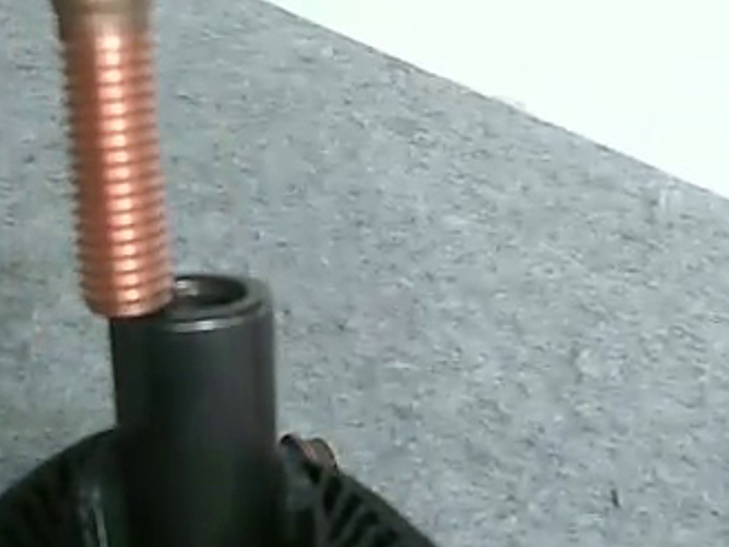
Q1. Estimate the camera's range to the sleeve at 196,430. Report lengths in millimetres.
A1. 110 millimetres

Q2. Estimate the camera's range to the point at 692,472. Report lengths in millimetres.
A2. 313 millimetres

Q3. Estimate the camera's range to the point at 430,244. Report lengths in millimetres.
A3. 382 millimetres

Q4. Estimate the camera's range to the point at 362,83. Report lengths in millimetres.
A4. 482 millimetres

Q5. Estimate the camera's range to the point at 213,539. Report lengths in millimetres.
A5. 114 millimetres

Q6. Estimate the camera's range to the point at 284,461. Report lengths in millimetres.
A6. 123 millimetres

